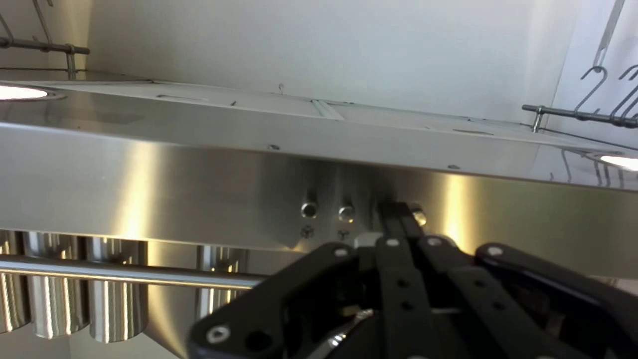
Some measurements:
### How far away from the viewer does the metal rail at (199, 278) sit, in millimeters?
197 mm

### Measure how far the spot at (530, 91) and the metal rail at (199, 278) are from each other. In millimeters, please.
646 mm

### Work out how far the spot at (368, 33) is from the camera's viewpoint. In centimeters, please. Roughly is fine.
60 cm

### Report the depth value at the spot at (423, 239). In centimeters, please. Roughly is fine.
13 cm

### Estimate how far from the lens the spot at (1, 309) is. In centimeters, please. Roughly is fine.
20 cm

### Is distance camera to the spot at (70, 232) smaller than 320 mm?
yes

